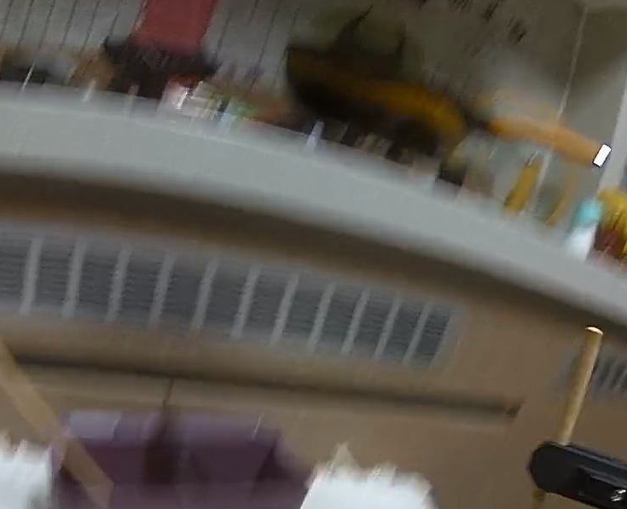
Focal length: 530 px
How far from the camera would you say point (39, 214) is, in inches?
Roughly 15.0 inches
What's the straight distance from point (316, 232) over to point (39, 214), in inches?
Roughly 9.3 inches
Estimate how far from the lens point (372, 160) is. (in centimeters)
Roughly 73.7 centimeters
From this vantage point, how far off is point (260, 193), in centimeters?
Roughly 42.0 centimeters
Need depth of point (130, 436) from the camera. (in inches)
Roughly 14.0 inches
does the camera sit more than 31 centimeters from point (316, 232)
Yep
